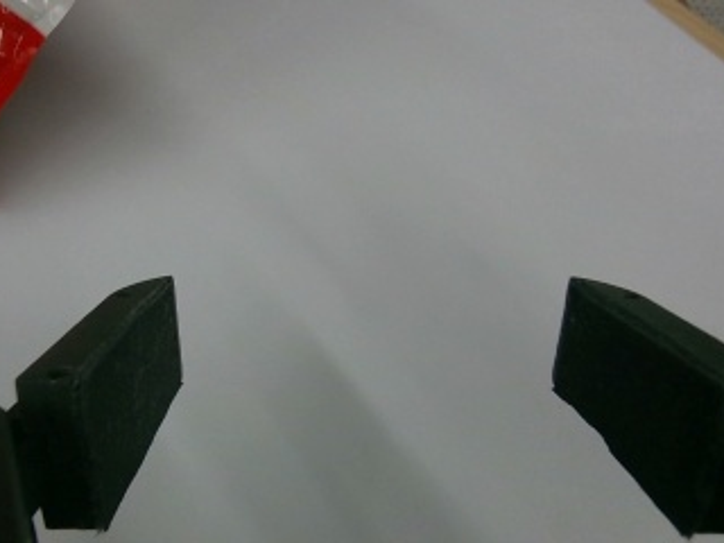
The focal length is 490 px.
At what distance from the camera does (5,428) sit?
0.058 metres

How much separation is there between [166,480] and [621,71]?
1.017ft

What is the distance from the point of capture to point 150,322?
0.082 m

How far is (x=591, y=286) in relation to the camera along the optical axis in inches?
3.65

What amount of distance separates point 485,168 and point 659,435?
0.525ft

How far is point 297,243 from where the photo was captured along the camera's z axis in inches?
6.85

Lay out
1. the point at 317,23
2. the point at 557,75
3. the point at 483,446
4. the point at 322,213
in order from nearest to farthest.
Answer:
the point at 483,446, the point at 322,213, the point at 317,23, the point at 557,75

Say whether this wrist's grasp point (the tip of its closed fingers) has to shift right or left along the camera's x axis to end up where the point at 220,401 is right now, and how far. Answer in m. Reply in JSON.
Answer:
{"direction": "left", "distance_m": 0.041}

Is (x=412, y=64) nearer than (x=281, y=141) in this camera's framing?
No

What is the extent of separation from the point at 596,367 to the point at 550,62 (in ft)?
0.778

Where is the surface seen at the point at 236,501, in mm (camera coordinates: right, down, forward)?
(-34, 62, 129)

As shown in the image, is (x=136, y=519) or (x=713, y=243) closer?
(x=136, y=519)

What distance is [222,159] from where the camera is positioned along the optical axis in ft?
0.596

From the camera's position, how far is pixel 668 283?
0.219m

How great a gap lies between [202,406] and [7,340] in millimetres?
58

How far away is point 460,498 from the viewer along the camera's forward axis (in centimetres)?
14.8

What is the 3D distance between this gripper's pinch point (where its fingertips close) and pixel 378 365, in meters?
0.053

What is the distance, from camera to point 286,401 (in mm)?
146

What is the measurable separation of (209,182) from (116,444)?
12.2cm

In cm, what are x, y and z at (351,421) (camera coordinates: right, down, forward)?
(-0.3, 4.6, 14.9)

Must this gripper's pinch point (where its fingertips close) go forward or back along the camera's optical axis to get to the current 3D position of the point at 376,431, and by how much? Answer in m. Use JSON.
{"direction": "forward", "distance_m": 0.038}

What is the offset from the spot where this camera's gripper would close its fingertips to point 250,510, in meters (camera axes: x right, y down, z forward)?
(-0.030, 0.056, 0.017)

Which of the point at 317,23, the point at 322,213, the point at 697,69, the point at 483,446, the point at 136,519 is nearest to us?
the point at 136,519

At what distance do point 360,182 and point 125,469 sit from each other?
0.145m

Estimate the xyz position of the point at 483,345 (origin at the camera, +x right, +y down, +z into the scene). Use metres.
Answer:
(0.042, 0.026, 0.176)

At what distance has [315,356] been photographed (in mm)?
156

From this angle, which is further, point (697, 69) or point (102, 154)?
point (697, 69)
